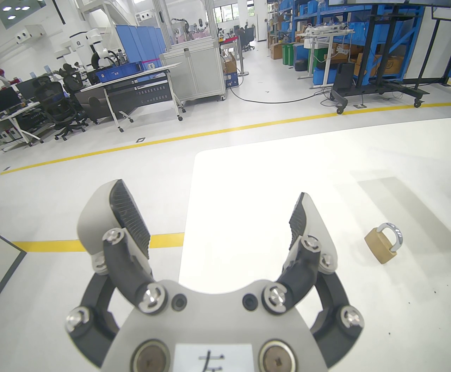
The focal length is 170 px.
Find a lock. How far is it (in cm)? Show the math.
Pixel: (379, 246)
Endpoints: (371, 251), (400, 230)
Size in pixels = sqrt((400 - 371)^2 + (251 - 230)^2) = 36 px
Physical size ≈ 5.1 cm
Depth = focal length * physical size / size in pixels = 170 * 5.1 / 36 = 24.1 cm
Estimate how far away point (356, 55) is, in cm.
223.5
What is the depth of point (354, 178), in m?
0.36
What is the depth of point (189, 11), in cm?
242.6
